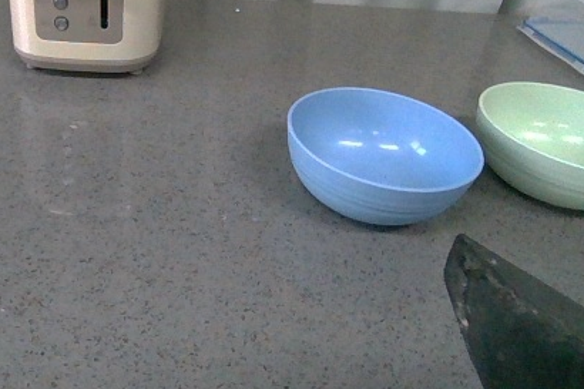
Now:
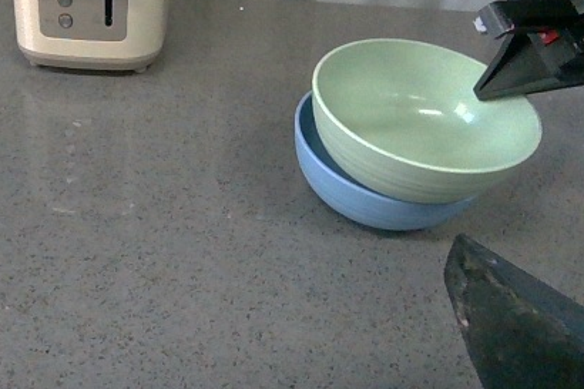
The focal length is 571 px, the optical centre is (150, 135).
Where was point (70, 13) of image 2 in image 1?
[66, 16]
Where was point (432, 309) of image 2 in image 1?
[426, 310]
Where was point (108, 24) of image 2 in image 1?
[104, 27]
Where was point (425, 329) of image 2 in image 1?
[419, 330]
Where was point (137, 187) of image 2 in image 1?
[133, 189]
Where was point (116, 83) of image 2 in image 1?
[112, 85]
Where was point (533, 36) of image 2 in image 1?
moved
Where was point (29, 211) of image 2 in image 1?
[25, 213]
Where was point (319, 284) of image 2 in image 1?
[314, 285]
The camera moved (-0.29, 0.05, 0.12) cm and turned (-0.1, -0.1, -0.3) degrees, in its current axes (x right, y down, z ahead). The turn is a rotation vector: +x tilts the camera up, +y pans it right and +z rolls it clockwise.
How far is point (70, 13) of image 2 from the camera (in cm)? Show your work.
In image 1: (66, 16)
Lens distortion: small
Corrected for the turn = (66, 16) rotated by (0.1, 0.1, 0.3) degrees = (68, 15)
Parallax in x = 68 - 70 = -2 px, too small to triangulate
Estimated depth ≈ 53.0 cm
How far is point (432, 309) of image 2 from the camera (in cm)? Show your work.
In image 1: (426, 310)
Lens distortion: small
Corrected for the turn = (426, 310) rotated by (0.1, 0.1, 0.3) degrees = (426, 311)
Parallax in x = 426 - 432 = -6 px, too small to triangulate
Estimated depth ≈ 33.2 cm
